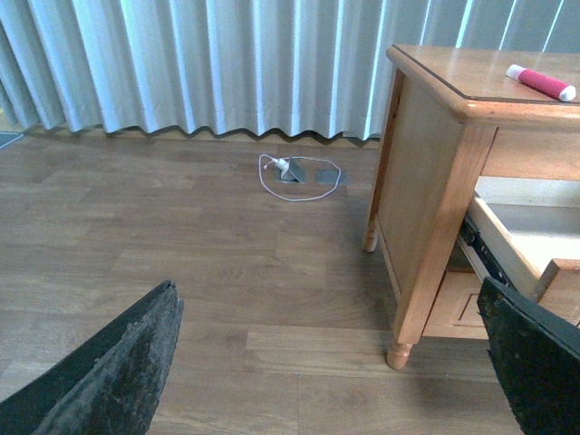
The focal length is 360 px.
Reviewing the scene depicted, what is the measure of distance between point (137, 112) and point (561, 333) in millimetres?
1740

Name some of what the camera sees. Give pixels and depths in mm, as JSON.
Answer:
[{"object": "marker", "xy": [541, 82], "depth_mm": 411}]

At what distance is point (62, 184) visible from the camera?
4.128 feet

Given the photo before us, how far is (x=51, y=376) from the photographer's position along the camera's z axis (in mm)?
64

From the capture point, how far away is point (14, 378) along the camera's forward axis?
0.654 m

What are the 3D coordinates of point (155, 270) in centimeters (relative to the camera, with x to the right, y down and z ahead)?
(-34.0, 12.1, 91.2)

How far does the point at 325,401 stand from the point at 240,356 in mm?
184

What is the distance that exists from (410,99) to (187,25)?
110.7 cm

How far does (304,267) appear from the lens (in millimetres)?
942

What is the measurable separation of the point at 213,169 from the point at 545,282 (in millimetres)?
1227

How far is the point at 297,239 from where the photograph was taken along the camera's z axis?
3.409 feet

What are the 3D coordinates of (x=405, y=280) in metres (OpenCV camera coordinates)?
(0.199, 0.099, 0.619)

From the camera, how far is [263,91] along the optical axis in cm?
150.7

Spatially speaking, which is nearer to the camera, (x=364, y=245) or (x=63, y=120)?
(x=364, y=245)

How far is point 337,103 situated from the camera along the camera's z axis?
1.566m

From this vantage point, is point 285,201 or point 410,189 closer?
point 410,189

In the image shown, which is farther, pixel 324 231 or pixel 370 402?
pixel 324 231

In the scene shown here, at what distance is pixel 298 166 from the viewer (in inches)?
56.94
